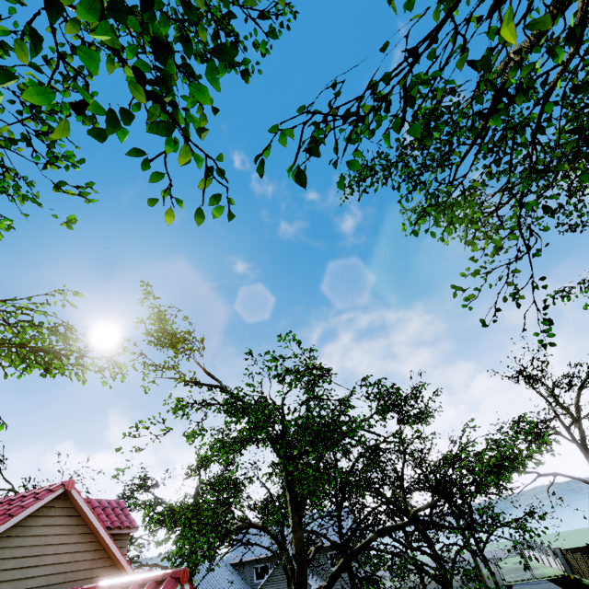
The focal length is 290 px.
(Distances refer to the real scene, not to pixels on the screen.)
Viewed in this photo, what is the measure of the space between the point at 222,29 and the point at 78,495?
17235 millimetres

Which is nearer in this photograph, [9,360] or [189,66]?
[189,66]

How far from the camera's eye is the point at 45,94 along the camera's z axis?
42.3 inches

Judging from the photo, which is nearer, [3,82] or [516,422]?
[3,82]

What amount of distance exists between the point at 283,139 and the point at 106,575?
52.9 ft

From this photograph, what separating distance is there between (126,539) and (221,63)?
1730 cm

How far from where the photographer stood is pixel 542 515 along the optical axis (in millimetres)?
7957

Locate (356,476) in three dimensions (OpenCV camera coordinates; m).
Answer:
(3.35, 9.79, 15.87)

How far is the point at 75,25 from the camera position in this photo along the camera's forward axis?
1723 millimetres

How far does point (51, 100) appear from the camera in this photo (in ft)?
3.55

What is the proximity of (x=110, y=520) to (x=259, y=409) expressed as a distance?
997 centimetres

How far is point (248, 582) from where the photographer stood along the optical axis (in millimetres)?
33531

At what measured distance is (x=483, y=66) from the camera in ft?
5.05

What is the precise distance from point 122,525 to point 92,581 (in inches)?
81.1

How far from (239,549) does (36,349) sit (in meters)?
39.8

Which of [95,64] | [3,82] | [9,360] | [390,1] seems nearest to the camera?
[95,64]

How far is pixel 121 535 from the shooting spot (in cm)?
1238

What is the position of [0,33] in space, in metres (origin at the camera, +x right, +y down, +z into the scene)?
(-2.02, -1.79, 2.02)

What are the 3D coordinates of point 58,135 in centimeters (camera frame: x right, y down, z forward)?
(-88, -59, 110)

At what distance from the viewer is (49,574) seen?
938 centimetres

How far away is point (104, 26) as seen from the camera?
3.26 feet

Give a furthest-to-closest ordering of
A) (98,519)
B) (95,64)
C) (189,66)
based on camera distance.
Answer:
(98,519)
(189,66)
(95,64)

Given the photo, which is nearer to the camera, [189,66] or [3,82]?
[3,82]
